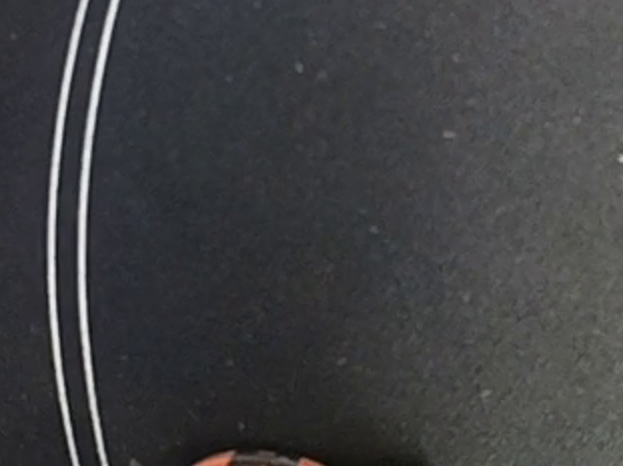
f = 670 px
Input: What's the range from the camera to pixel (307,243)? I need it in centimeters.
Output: The depth is 9.8 cm.
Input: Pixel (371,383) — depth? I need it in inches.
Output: The camera is 3.9 in from pixel (371,383).
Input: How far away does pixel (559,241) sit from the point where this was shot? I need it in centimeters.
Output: Close to 9.1 cm.
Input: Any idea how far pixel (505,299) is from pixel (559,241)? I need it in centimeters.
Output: Roughly 1.1 cm in a straight line.
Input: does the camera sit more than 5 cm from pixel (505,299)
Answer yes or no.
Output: yes
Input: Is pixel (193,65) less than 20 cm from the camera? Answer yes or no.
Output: yes
